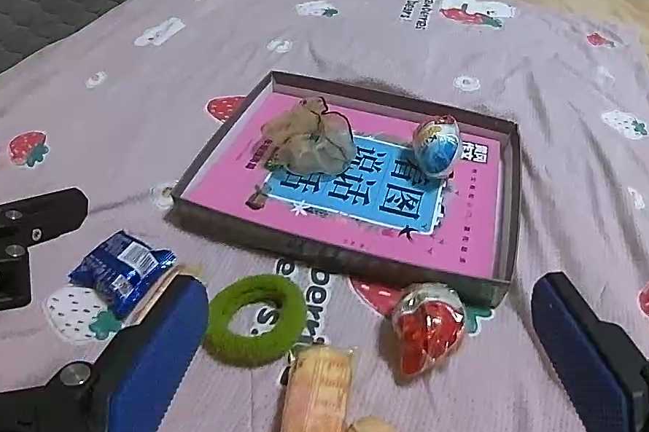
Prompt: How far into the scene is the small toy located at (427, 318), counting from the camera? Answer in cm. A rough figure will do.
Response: Maybe 28 cm.

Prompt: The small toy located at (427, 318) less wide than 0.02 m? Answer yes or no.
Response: No.

